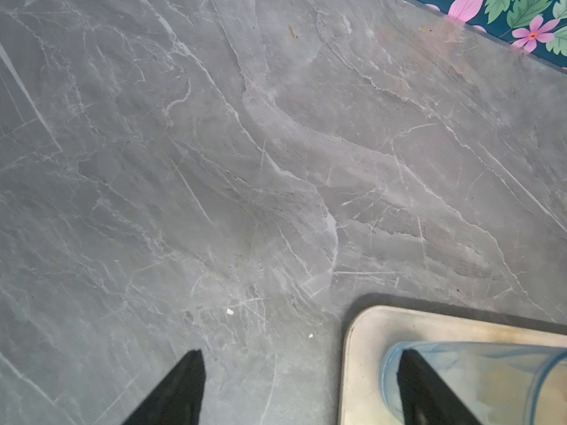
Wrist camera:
<question>Relative to the camera, is the point at (x=398, y=10) nearer than the point at (x=157, y=287)? Return a boolean.</question>
<answer>False</answer>
<question>closest to cam between the point at (x=473, y=300) and the point at (x=421, y=62)? Answer in a sentence.</question>
<answer>Between the point at (x=421, y=62) and the point at (x=473, y=300), the nearer to the camera turns out to be the point at (x=473, y=300).</answer>
<question>What's the range from the camera to the point at (x=280, y=360)? I need it in metres. Answer in a sentence.</question>
<answer>Relative to the camera, the point at (x=280, y=360) sits at a depth of 0.241 meters.</answer>
<question>From the camera, how far is the point at (x=382, y=373)? I need it in metres. Answer in a sentence.</question>
<answer>The range from the camera to the point at (x=382, y=373) is 0.251 meters.</answer>
<question>What depth would a depth sensor at the camera report for the point at (x=309, y=45)? I need it in metres. Answer in a sentence.</question>
<answer>Looking through the camera, the point at (x=309, y=45) is about 0.323 meters away.</answer>
